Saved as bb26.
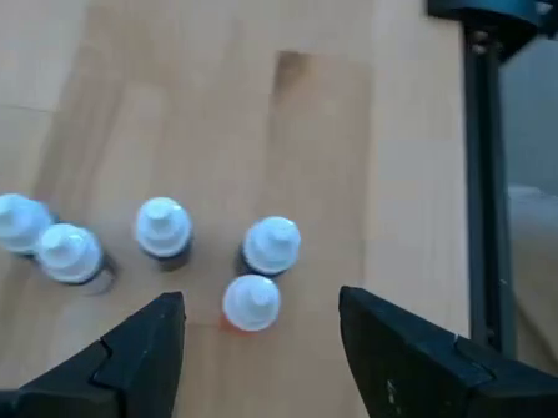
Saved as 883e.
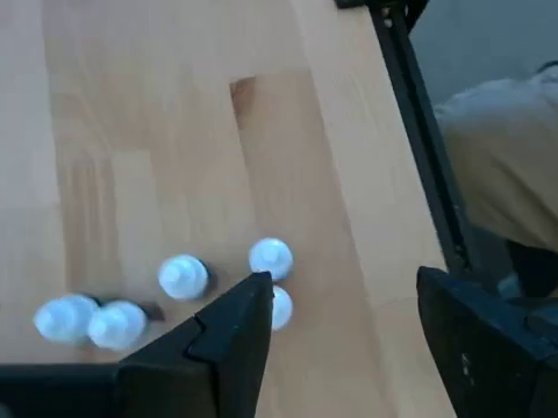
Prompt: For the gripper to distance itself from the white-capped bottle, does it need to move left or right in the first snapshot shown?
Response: Right

